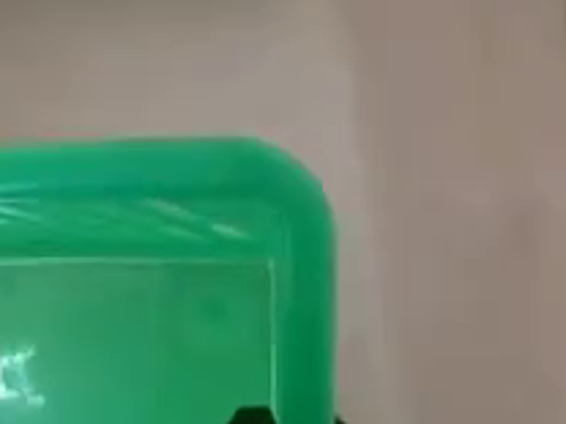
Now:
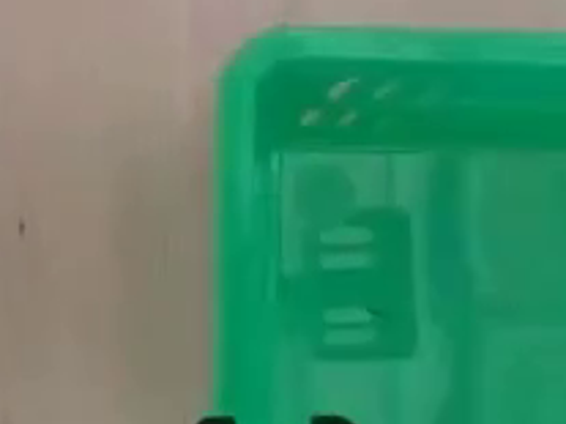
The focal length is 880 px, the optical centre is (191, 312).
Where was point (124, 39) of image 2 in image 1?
out of view
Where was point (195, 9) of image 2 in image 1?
out of view
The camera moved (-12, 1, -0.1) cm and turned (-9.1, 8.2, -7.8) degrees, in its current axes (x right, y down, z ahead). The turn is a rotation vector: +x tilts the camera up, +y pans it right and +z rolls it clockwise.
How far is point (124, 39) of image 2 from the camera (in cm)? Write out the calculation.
Match in image 1: out of view, so can't triangulate
Depth: about 17.7 cm
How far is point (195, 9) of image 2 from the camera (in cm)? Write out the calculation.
Match in image 1: out of view, so can't triangulate
Depth: about 17.7 cm
